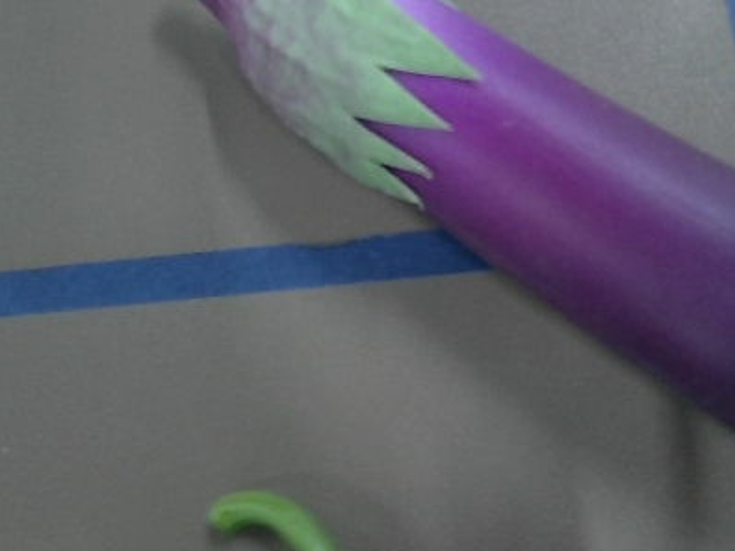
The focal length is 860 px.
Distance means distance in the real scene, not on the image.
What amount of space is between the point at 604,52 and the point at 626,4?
0.47 inches

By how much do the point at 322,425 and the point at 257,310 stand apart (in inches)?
1.08

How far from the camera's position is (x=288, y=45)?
0.15 m

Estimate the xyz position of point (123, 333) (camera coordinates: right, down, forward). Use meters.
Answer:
(-0.051, 0.012, 0.181)

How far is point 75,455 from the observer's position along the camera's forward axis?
0.18 m

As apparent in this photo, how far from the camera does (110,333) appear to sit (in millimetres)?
181

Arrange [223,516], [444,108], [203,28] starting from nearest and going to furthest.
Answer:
[444,108] < [223,516] < [203,28]

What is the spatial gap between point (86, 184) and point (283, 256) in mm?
47

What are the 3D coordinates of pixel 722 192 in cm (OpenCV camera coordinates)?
(5.9, -1.4, 14.3)

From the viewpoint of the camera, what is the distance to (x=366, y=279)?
17.8 centimetres

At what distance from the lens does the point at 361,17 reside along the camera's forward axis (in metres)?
0.15

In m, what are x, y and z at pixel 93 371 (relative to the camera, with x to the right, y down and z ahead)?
(-0.057, 0.020, 0.180)

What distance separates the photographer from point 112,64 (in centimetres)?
19.2

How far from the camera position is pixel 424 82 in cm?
14.7

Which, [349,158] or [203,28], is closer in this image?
[349,158]

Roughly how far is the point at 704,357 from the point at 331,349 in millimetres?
71

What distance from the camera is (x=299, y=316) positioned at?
0.18 meters

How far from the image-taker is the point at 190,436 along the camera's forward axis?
0.18m

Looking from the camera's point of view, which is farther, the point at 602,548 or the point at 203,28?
the point at 203,28

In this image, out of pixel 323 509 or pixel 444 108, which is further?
pixel 323 509

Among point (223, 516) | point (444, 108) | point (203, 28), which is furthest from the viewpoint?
point (203, 28)

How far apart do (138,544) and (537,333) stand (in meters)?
0.09

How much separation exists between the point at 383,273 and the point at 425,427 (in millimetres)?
32
